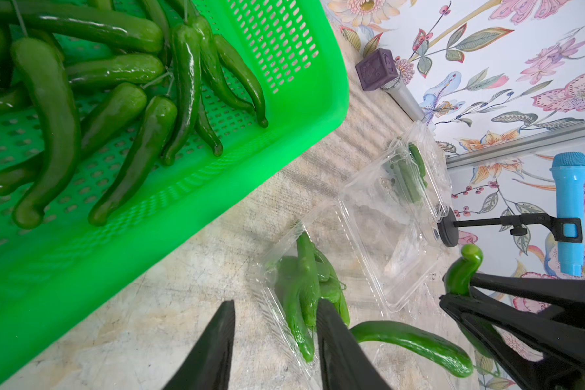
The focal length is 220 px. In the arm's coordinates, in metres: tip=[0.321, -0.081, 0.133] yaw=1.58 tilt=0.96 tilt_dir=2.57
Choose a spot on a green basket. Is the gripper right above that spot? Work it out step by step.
Green basket: at (277, 28)
Where the gripper would land: (188, 286)
Error right in the image ≈ 0.047 m
Error up in the image ≈ 0.241 m
Image right, in the arm's axes = (cos(yaw), sin(yaw)) = (cos(1.58), sin(1.58)) = (-0.009, 1.000)
Image up, in the arm's axes = (-sin(yaw), cos(yaw)) = (-1.000, -0.009)
Move = error right × image right + error up × image up = 0.047 × (-0.009, 1.000) + 0.241 × (-1.000, -0.009) = (-0.241, 0.045) m
New position = tip + move = (0.321, -0.081) + (-0.241, 0.045) = (0.080, -0.036) m
Distance to move = √((-0.241)² + 0.045²) = 0.245 m
Lined up (within 0.02 m)? 0.245 ≥ 0.02, so no
